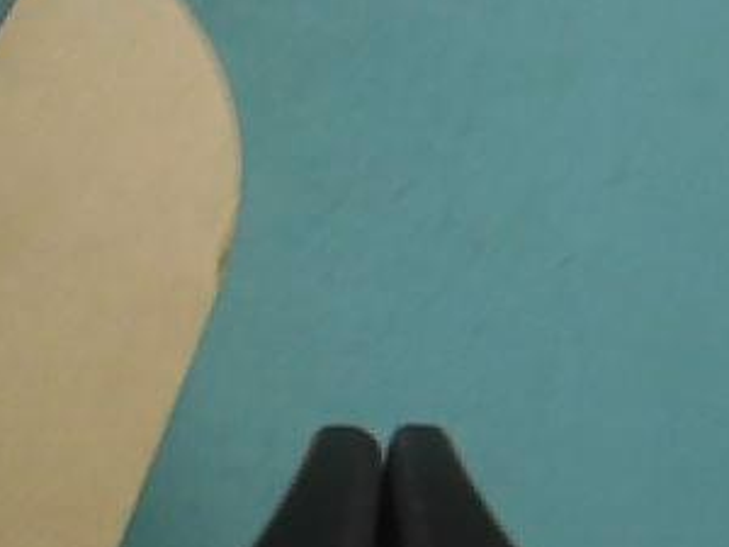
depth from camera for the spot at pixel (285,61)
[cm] 41.7
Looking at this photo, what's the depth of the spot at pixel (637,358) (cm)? 43.3
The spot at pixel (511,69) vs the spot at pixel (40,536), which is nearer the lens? spot at pixel (40,536)
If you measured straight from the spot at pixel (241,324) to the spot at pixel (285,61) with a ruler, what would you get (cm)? 9.4
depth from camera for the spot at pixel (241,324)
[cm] 39.8
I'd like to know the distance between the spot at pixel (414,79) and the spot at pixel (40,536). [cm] 19.8
